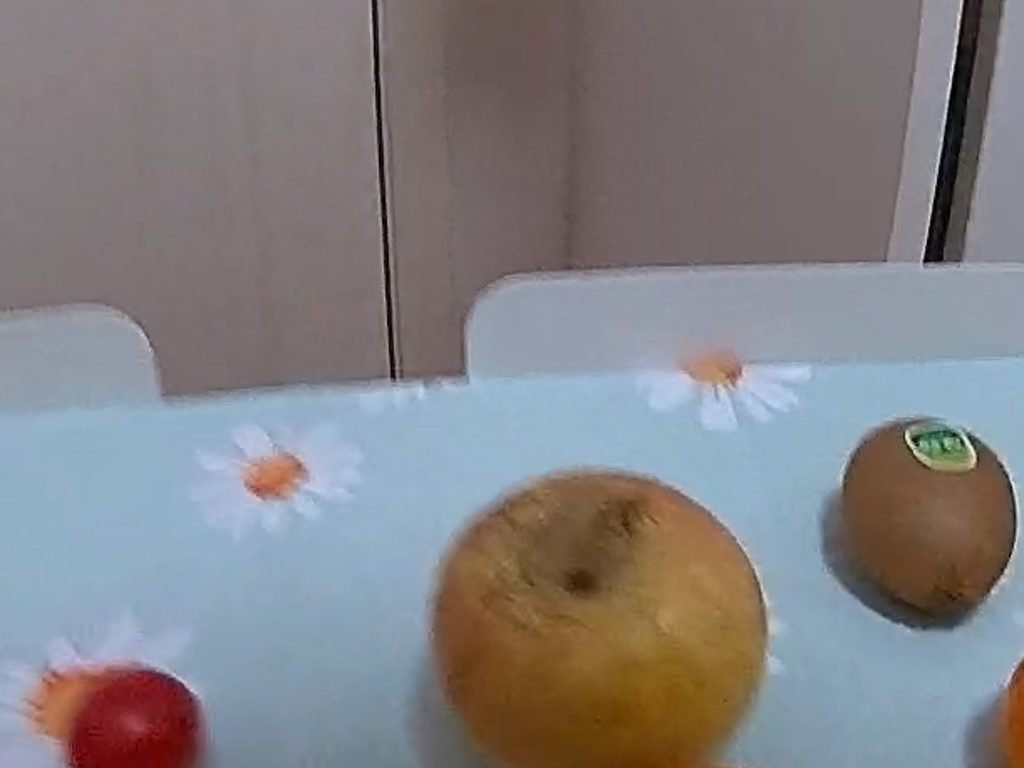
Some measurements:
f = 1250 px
When the kiwi is moved to the light blue daisy cloth near (352, 477), does it go right or left in the photo? Answer: Left
Robot gripper fingers open to 0.07 m: is the kiwi narrow enough to fit between them? Answer: Yes
Is the big yellowish apple on the right-hand or left-hand side of the kiwi in this picture? Answer: Left
Does the big yellowish apple lie closer to the camera than the light blue daisy cloth near (352, 477), or farther from it? Answer: Closer
The kiwi remains still. In the picture, must the big yellowish apple travel down or up to get to it? Answer: Up
The direction from the light blue daisy cloth near (352, 477) to the big yellowish apple in the image: down or up? Answer: Down
